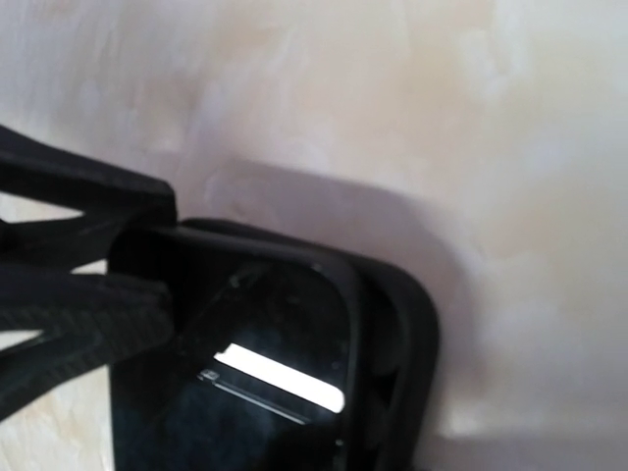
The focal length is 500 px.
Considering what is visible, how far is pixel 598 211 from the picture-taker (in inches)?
2.94

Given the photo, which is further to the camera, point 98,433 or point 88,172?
point 98,433

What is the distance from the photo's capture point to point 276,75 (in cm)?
12.0

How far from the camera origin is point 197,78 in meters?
0.139

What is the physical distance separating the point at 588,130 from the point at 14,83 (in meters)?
0.274

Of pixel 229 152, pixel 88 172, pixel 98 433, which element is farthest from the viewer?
pixel 98 433

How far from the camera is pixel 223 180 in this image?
13.1 centimetres

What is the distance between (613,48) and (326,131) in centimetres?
6.0

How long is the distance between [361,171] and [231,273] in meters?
0.035

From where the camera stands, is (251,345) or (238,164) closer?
(251,345)

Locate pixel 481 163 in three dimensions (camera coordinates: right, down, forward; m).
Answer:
(0.031, -0.013, 0.088)

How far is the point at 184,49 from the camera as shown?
5.65 inches

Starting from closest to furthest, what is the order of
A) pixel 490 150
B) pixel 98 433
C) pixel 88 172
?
pixel 490 150 < pixel 88 172 < pixel 98 433

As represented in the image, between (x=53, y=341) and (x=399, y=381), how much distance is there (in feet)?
0.249

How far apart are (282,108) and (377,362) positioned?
0.064 m

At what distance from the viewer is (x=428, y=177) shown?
0.094 meters

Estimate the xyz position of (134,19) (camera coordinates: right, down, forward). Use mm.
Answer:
(-62, -77, 163)

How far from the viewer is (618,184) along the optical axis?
0.073 metres

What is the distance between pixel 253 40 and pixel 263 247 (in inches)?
2.37

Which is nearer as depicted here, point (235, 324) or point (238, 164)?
point (235, 324)

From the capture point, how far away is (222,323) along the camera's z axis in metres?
0.109

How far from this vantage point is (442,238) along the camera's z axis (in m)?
0.093

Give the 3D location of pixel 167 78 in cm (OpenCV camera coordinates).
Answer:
(-4.4, -4.9, 14.9)
